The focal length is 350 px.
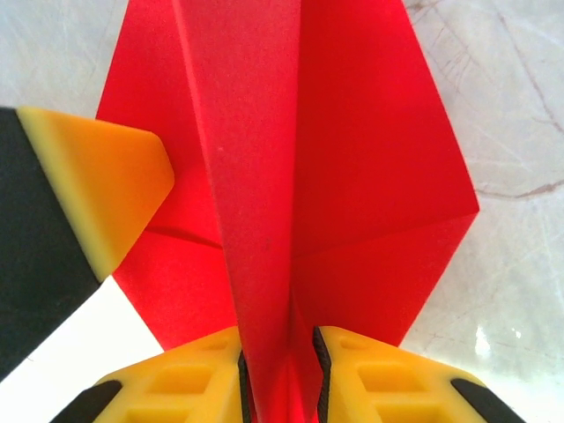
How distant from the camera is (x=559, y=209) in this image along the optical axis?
0.272 ft

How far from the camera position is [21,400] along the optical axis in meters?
0.158

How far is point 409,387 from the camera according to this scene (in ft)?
0.216

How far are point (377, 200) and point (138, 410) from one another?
6.9 cm

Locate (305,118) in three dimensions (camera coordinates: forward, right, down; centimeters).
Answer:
(8.8, 0.7, -2.4)

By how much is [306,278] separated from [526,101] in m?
0.069

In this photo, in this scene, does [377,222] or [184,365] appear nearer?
[184,365]

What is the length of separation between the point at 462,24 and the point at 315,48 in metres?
0.035

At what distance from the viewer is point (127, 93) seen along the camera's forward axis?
4.09 inches

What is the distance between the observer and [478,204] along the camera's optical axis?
0.088 m

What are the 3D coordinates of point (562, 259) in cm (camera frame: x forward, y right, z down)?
(8.5, 7.0, 1.2)

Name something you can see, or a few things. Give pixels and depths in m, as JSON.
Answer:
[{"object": "red paper", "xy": [362, 159], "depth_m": 0.088}]

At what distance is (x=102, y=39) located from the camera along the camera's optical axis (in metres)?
0.110

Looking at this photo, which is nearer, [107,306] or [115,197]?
[115,197]

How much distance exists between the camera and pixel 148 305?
4.56 inches

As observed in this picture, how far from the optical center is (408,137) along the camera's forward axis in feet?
0.279

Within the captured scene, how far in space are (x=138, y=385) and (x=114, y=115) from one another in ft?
0.266

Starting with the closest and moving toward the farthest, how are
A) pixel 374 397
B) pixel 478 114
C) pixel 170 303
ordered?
1. pixel 374 397
2. pixel 478 114
3. pixel 170 303
